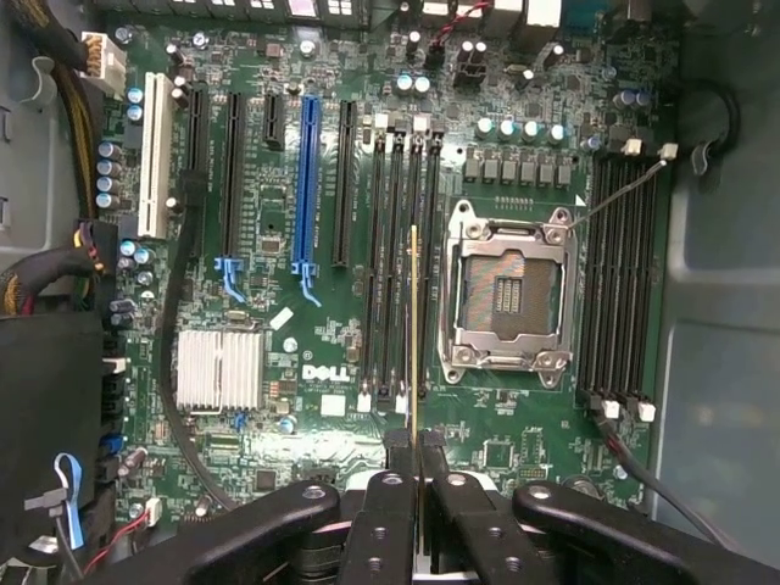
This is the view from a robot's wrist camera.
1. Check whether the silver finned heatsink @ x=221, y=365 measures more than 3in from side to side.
no
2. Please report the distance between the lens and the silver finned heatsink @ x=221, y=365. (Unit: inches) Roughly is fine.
Somewhere near 10in.
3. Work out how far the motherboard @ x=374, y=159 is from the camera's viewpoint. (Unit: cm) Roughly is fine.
It's 27cm away.
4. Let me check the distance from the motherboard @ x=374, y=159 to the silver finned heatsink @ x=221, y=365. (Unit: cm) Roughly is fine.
About 14cm, straight-line.
